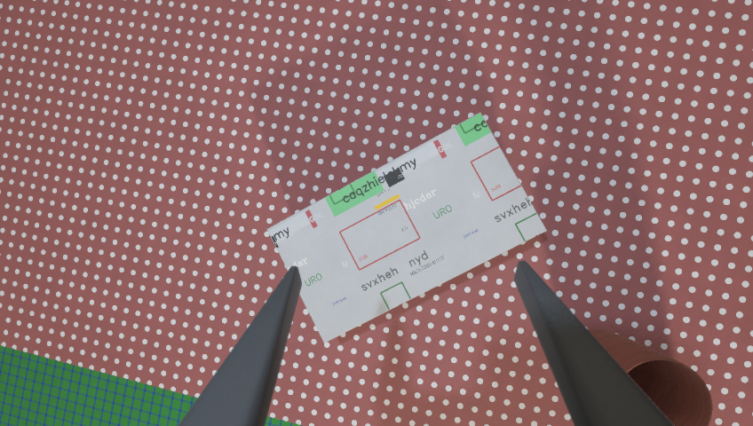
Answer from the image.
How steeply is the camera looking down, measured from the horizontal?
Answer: 84°.
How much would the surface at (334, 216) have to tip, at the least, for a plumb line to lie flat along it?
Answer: 90°.
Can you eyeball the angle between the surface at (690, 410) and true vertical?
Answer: 2°.
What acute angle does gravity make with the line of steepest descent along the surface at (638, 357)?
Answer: 1°.
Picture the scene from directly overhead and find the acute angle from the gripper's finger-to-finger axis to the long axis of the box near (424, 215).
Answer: 26°.
